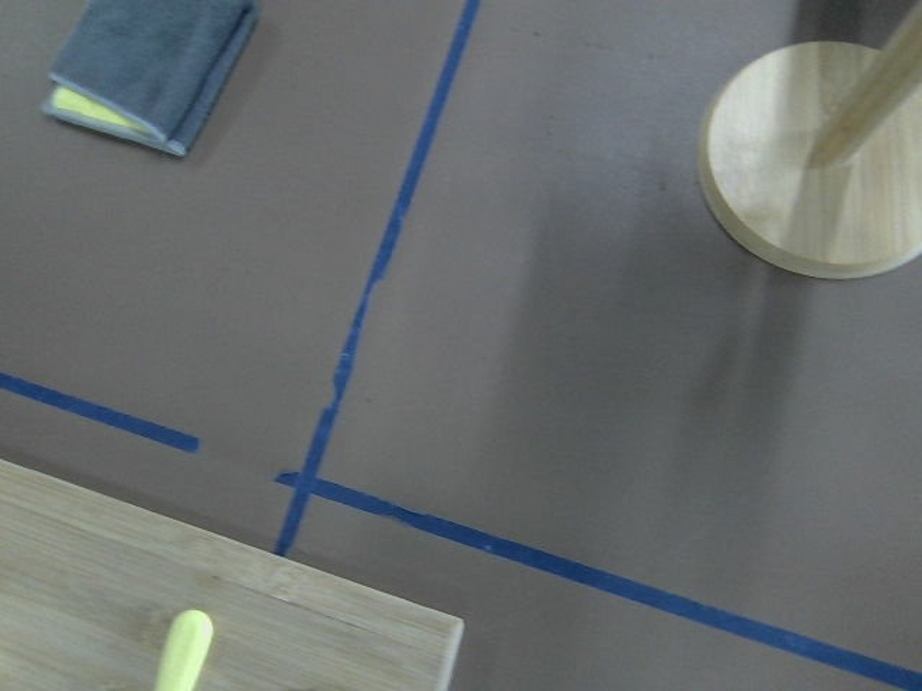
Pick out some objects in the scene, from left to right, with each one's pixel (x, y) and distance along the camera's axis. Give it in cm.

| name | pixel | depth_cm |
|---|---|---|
| wooden board | [92, 586] | 37.8 |
| folded gray cloth | [151, 72] | 45.5 |
| round wooden stand | [810, 159] | 39.2 |

